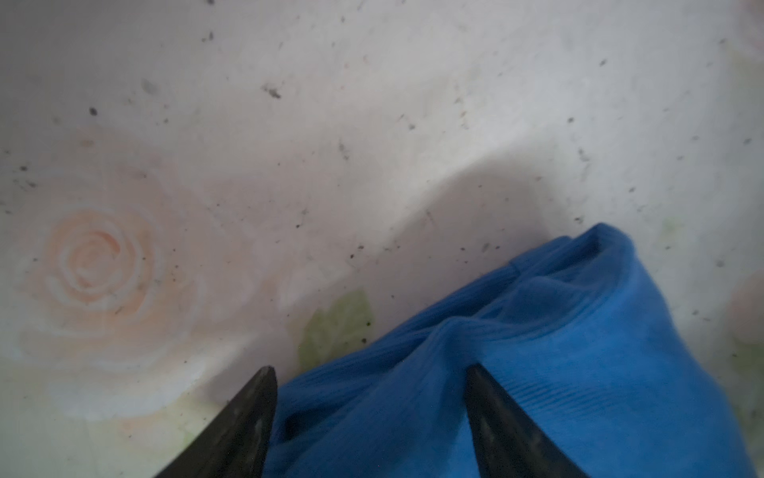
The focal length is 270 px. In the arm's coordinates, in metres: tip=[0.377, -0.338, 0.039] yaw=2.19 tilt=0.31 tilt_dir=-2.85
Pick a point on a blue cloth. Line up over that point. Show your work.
Blue cloth: at (388, 385)
Going straight down, the gripper lands at: (367, 361)
Error right in the image ≈ 0.005 m
Error up in the image ≈ 0.006 m, after correcting for the viewing angle (in raw pixels, the point is below the landing spot)
Image right, in the arm's axes = (cos(yaw), sin(yaw)) = (cos(2.19), sin(2.19)) = (-0.580, 0.814)
Image up, in the arm's axes = (-sin(yaw), cos(yaw)) = (-0.814, -0.580)
Move = error right · image right + error up · image up = 0.005 · (-0.580, 0.814) + 0.006 · (-0.814, -0.580) = (-0.008, 0.001) m
New position = tip + move = (0.377, -0.338) + (-0.008, 0.001) = (0.369, -0.337) m
Length of the move = √((-0.008)² + 0.001²) = 0.008 m
Lined up already (within 0.02 m)? 0.008 < 0.02, so yes
